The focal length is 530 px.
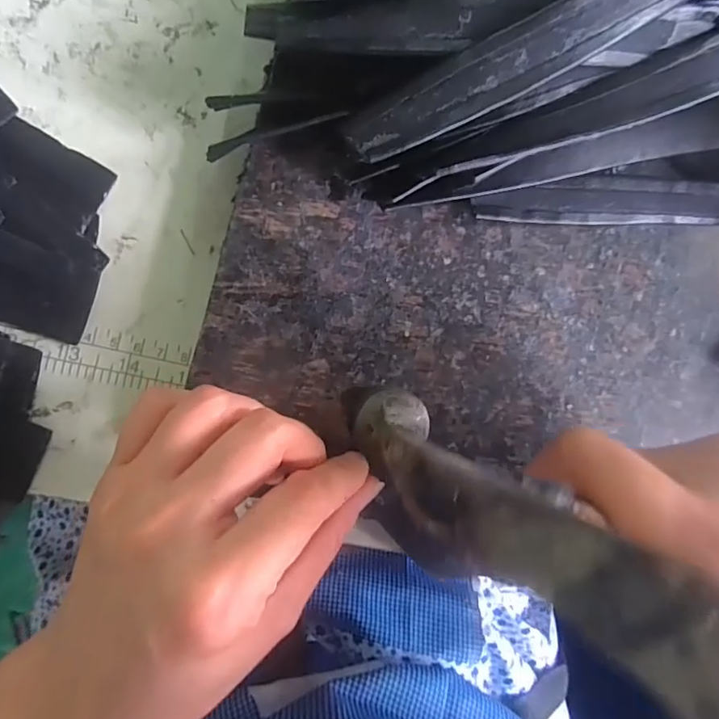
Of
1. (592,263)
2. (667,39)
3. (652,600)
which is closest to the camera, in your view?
(652,600)

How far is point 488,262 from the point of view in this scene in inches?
9.15

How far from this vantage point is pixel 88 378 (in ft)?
0.74

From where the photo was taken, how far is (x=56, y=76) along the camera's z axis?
20.4 centimetres

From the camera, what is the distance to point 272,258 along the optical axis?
0.21 meters

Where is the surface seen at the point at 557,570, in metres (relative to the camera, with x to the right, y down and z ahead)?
(0.044, 0.047, 0.127)

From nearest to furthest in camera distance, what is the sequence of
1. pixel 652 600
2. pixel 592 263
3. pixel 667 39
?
pixel 652 600
pixel 667 39
pixel 592 263

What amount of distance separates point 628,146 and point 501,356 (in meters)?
0.11

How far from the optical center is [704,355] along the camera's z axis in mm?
261

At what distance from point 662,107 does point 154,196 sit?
20.7 cm

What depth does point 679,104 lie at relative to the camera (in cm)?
20.1

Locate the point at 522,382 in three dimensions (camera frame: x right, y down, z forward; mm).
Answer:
(73, 9, 243)

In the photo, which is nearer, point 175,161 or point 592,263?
point 175,161

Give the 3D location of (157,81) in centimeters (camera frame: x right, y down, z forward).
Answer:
(-8.7, -12.0, 21.2)

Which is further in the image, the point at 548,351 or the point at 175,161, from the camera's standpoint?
the point at 548,351

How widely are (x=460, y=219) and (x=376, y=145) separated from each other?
0.07 meters

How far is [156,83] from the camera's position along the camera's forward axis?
0.21 metres

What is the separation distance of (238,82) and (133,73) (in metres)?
0.04

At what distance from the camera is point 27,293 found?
0.21m

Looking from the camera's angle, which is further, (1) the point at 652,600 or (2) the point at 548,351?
(2) the point at 548,351

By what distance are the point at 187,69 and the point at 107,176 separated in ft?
0.19

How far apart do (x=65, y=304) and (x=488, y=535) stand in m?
0.18

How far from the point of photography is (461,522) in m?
0.14
